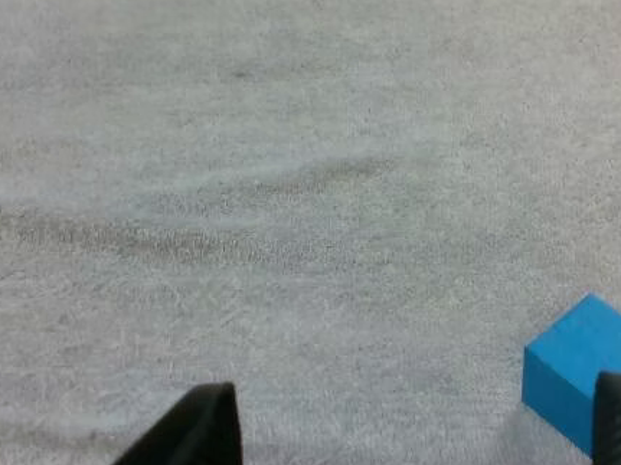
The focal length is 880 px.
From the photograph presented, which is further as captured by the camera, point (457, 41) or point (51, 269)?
point (457, 41)

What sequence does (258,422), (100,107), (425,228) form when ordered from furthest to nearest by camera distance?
1. (100,107)
2. (425,228)
3. (258,422)

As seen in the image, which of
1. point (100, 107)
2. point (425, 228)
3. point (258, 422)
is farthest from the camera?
point (100, 107)

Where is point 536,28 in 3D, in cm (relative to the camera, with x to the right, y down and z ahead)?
(14.3, -13.0, 55.3)

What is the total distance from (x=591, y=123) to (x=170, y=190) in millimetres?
237

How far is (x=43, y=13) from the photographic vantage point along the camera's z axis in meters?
0.629

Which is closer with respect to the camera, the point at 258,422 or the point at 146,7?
the point at 258,422

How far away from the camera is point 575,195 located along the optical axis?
450 millimetres

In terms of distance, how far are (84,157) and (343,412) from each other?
9.21 inches

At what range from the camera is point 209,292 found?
43.7 centimetres

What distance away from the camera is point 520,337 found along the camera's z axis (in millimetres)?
394

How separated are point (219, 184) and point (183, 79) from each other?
4.03 inches

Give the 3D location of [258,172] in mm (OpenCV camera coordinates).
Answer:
(-29, -34, 493)

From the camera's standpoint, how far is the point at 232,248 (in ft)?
1.495

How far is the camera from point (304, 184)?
1.579ft

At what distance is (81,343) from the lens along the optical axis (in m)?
0.426

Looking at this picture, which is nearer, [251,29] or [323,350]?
[323,350]

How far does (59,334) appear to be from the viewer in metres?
0.432

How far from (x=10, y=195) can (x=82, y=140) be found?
0.174ft

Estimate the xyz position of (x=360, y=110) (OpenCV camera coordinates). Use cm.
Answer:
(3.0, -7.2, 51.9)

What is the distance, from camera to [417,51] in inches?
21.69

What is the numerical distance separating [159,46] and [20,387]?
0.261m

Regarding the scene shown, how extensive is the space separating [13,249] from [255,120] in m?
0.153
